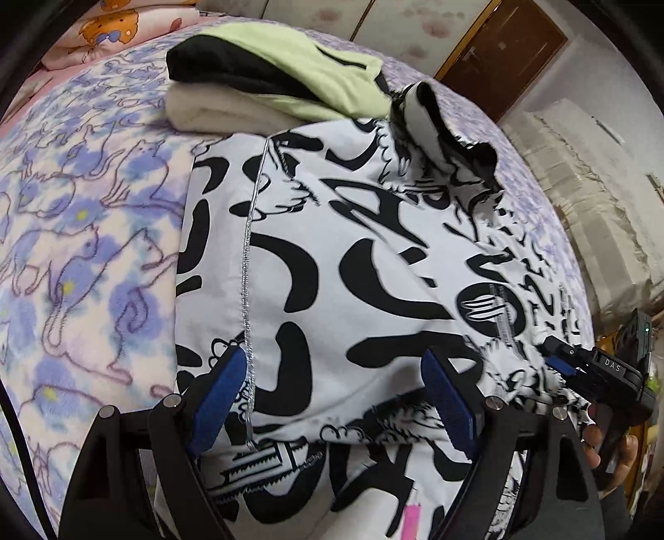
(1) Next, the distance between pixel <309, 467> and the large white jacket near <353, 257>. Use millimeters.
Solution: About 129 mm apart.
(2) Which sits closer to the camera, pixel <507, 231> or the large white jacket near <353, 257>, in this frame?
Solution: The large white jacket near <353, 257> is nearer.
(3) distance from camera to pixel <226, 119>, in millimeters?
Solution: I'd estimate 220 mm.
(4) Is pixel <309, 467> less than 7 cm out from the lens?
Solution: No.
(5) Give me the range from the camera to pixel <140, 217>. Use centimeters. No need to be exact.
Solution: That's 16 cm.
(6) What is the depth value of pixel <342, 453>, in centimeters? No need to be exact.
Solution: Pixel <342, 453> sits about 14 cm away.
